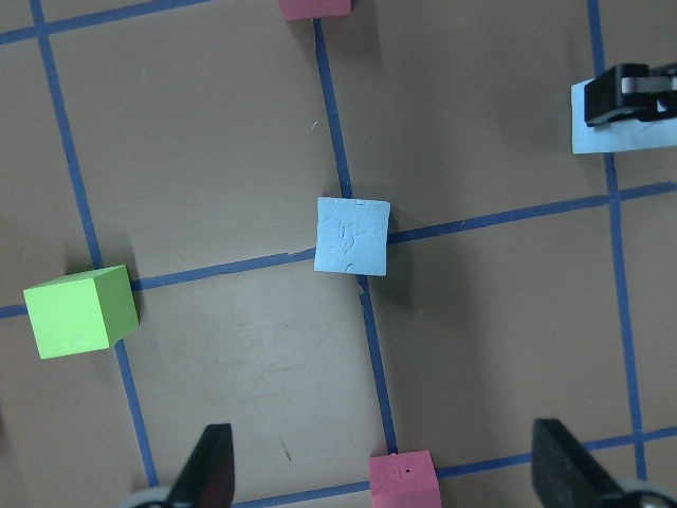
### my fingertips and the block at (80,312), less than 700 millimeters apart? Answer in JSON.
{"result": true}

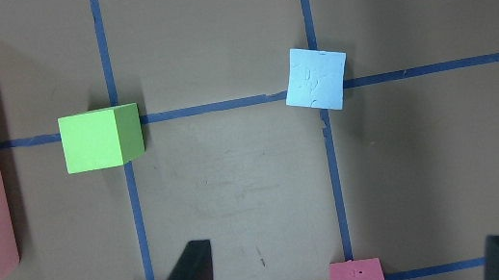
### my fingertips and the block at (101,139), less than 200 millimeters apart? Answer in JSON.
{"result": false}

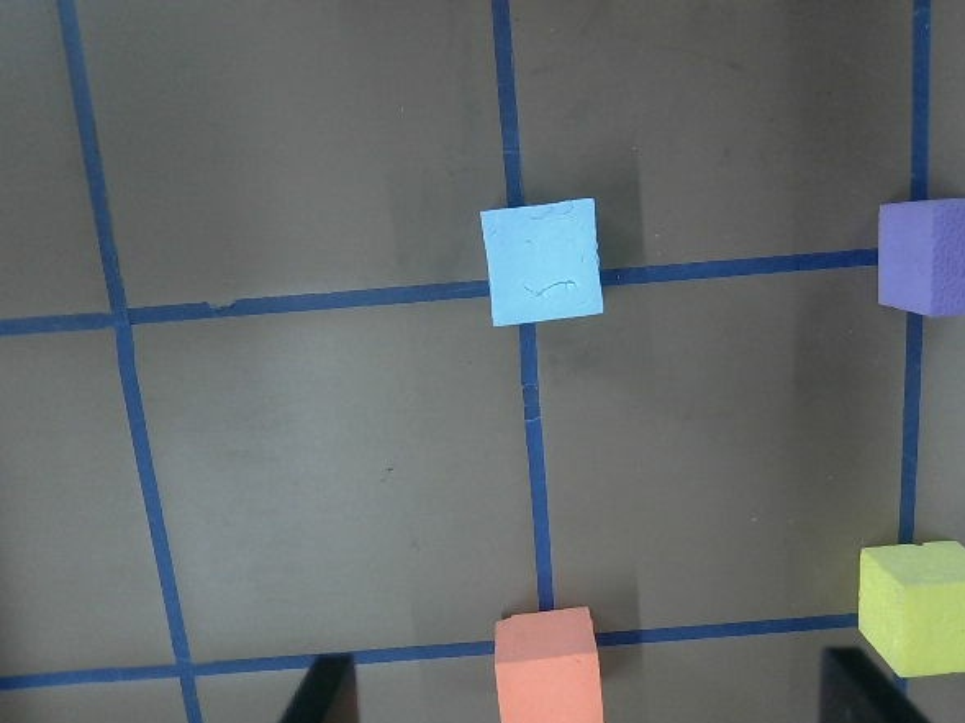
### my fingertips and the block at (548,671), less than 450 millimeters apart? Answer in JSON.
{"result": true}

